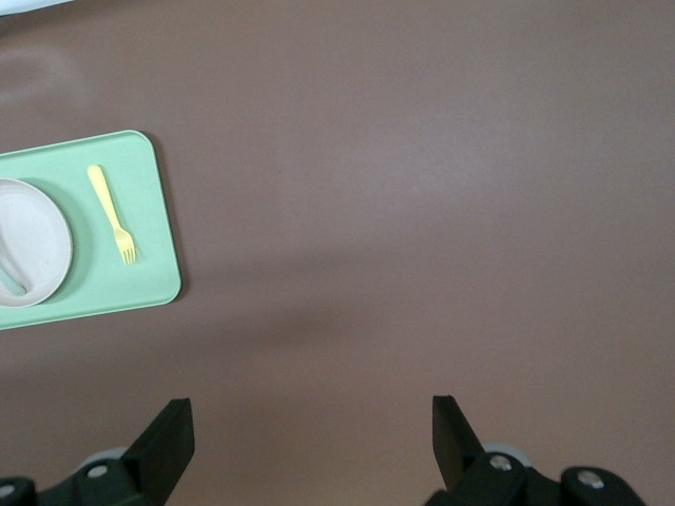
Who's farther from the camera here, the point at (23, 467) or the point at (426, 21)? Reply in plain English.
The point at (23, 467) is the farther one.
Tell me how far into the scene the point at (594, 202) sits, measured from the camera. Reply in plain English.
Depth: 57.4cm.
How far apart are the point at (81, 404) and the point at (470, 284) in real space, point to point? Reply in plain English.
About 64.7cm.
what's the real distance the fork at pixel (111, 213) to the point at (594, 202)
Reply in plain English.
The distance is about 71.0cm.
i need the depth for the fork at pixel (111, 213)
Reply in plain English.
The fork at pixel (111, 213) sits about 61.6cm away.
